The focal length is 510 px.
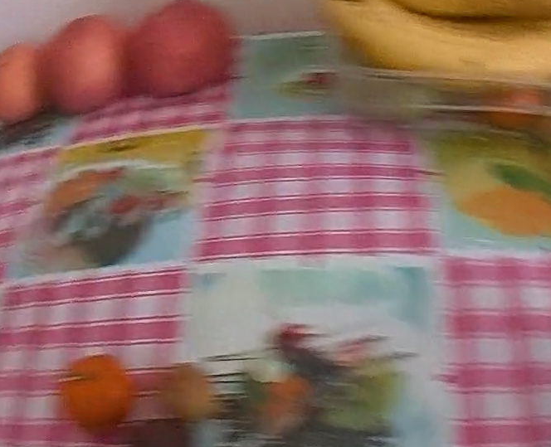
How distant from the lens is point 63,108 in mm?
384

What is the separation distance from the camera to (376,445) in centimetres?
19.1

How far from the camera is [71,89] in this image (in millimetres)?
366

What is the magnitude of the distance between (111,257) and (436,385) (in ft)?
0.606

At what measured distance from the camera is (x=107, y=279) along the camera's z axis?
0.877 feet

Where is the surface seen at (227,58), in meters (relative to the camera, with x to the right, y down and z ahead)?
(-0.037, -0.129, 0.377)

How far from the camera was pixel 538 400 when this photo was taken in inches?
7.56

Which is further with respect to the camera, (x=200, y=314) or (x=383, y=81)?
(x=383, y=81)

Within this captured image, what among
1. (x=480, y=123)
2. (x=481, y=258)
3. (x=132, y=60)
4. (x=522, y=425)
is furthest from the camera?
(x=132, y=60)

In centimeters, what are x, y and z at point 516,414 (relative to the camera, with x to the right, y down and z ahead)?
(10.4, 7.8, 19.0)

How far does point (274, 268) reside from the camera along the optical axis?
25.3 centimetres

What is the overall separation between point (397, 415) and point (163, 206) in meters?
0.177

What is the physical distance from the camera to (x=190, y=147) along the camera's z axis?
0.330 meters

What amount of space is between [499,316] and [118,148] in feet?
0.869

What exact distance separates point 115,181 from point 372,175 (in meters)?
0.158

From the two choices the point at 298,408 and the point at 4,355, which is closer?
the point at 298,408

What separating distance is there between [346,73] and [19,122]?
286 millimetres

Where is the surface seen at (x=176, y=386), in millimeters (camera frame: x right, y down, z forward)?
(-42, 65, 199)

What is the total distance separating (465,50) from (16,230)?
292 millimetres

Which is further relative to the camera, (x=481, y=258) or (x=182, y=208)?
(x=182, y=208)

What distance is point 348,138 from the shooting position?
1.039ft

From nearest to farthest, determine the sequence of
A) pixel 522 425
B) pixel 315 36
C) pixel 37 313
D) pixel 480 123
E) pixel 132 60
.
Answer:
pixel 522 425 < pixel 37 313 < pixel 480 123 < pixel 132 60 < pixel 315 36

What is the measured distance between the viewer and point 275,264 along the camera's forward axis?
25.4 centimetres
